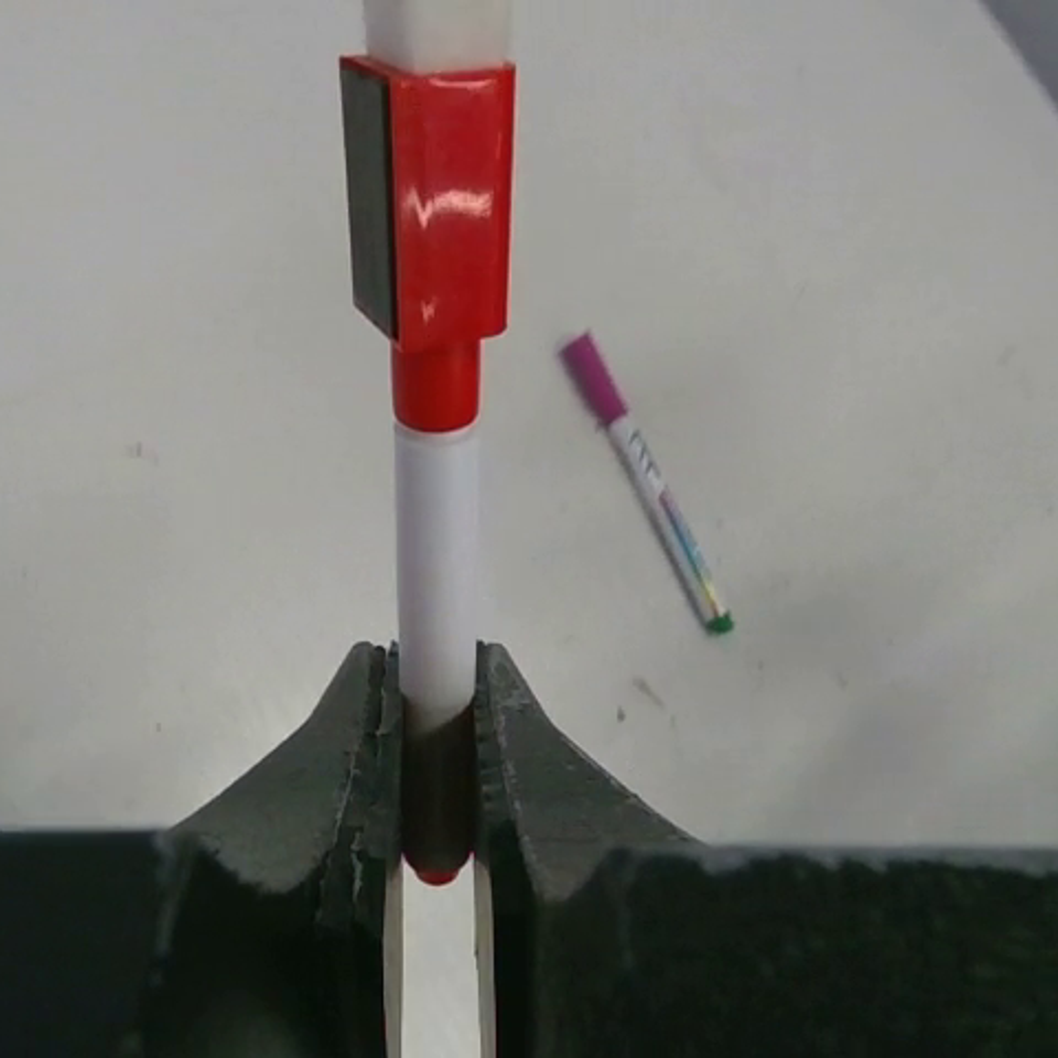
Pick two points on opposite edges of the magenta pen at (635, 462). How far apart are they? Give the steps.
Real span: about 13.7 cm
Endpoints: (573, 340), (722, 632)
Span in pixels = sqrt((722 - 573)^2 + (632 - 340)^2) = 328 px
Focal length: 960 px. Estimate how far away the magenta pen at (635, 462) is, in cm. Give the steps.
Distance from the camera = focal length * real span / span in pixels = 960 * 13.7 / 328 = 40.1 cm
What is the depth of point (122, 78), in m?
0.374
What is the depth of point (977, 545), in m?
0.464
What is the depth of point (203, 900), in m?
0.033
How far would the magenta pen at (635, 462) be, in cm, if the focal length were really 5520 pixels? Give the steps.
Distance from the camera = focal length * real span / span in pixels = 5520 * 13.7 / 328 = 230.6 cm
